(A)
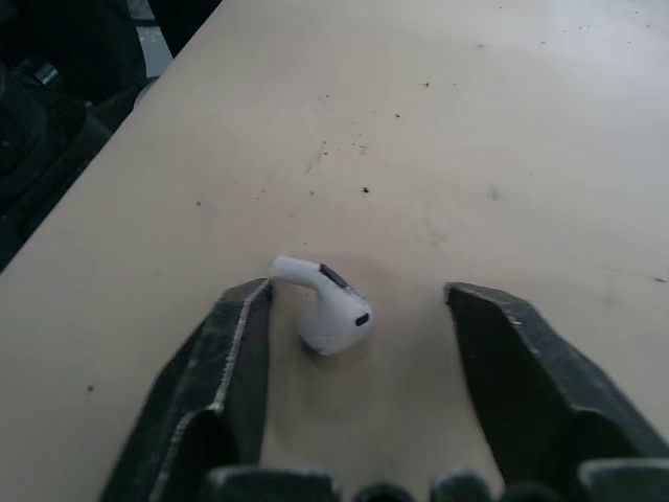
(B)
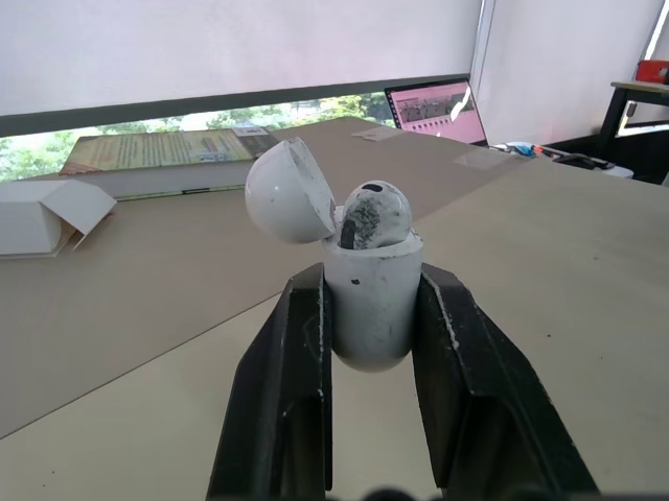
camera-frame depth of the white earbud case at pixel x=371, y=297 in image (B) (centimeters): 7.9
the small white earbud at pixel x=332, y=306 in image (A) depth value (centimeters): 9.2
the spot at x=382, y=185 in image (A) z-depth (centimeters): 12.8
